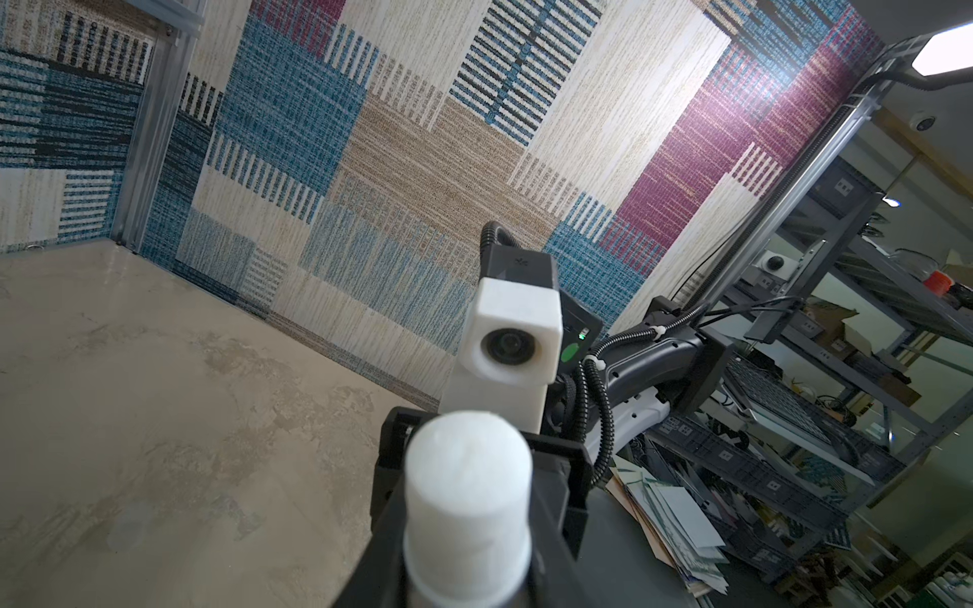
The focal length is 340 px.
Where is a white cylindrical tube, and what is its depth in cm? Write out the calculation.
Location: (468, 454)
Endpoints: (407, 508), (527, 510)
Size in pixels = sqrt((527 - 407)^2 + (510 - 508)^2) = 120 px
Real size ≈ 2.0 cm
Depth = focal length * real size / size in pixels = 340 * 2.0 / 120 = 5.7 cm
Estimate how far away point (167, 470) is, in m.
0.368
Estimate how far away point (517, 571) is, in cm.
6.2
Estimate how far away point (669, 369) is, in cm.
37.1
